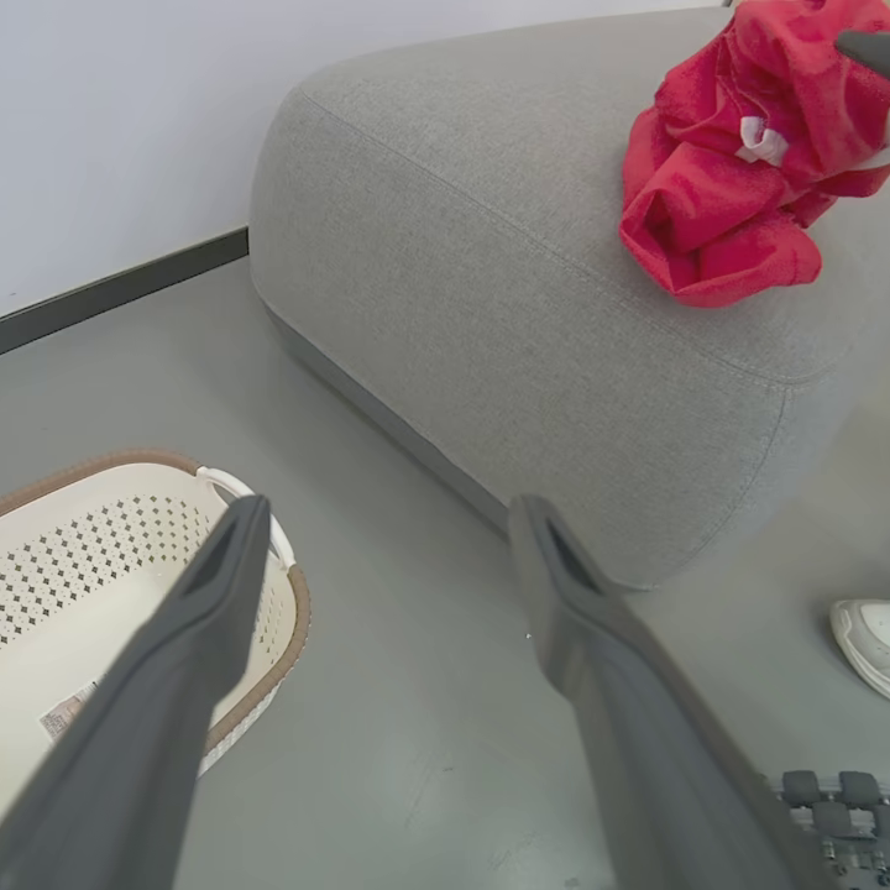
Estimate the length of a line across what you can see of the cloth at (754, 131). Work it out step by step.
Physical size ≈ 13.6 cm
Edges: (672, 69), (840, 195)
Apparent size = √((840 − 672)² + (195 − 69)²) = 210 px
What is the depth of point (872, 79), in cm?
30.5
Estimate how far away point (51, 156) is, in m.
0.64
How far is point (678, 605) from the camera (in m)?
0.64
